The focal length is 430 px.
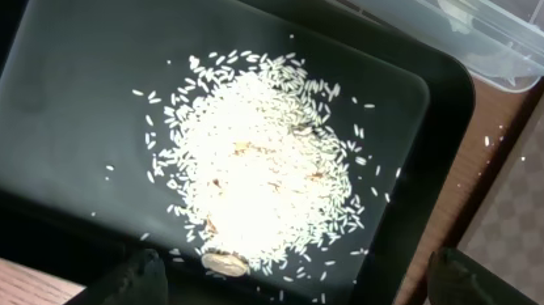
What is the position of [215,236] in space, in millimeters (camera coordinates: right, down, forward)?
(-35, 52, 272)

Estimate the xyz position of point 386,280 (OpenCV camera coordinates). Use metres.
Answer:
(0.068, 0.076, 0.255)

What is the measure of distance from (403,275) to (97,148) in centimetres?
19.4

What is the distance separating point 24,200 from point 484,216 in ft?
0.952

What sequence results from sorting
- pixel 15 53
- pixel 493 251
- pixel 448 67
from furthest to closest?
1. pixel 493 251
2. pixel 15 53
3. pixel 448 67

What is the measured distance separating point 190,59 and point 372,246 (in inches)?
6.48

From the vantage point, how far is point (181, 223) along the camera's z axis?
27.1 cm

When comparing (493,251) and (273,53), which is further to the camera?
(493,251)

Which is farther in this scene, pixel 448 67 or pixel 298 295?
pixel 298 295

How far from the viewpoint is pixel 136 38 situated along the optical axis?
0.835ft

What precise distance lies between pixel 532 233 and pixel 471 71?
11.7 cm

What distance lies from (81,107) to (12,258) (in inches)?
3.51

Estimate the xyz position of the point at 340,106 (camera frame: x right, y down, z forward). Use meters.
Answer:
(0.043, -0.029, 0.263)

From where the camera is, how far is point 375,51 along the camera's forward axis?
255 millimetres

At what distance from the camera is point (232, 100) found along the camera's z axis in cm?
26.0

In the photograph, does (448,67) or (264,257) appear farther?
(264,257)

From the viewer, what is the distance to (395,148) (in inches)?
10.56

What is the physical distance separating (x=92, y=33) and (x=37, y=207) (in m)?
0.111

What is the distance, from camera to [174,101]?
0.260m

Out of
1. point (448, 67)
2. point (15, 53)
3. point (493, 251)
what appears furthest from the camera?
point (493, 251)

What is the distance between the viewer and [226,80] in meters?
0.258

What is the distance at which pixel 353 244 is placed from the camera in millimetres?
277

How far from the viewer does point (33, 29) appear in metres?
0.253
